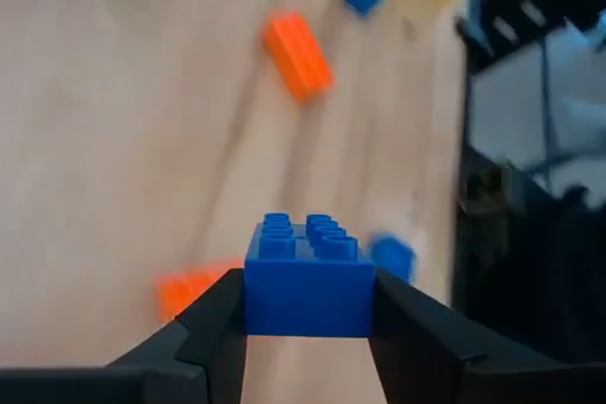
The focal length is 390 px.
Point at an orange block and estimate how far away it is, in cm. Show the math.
Pixel: (292, 43)
Edges: (277, 65), (318, 43)
Apparent span = sqrt((318 - 277)^2 + (65 - 43)^2) = 47 px
Actual span ≈ 3.8 cm
Distance from the camera = focal length * actual span / apparent span = 390 * 3.8 / 47 = 31.5 cm
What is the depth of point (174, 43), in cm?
26.9
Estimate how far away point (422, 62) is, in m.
0.405
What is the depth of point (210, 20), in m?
0.288
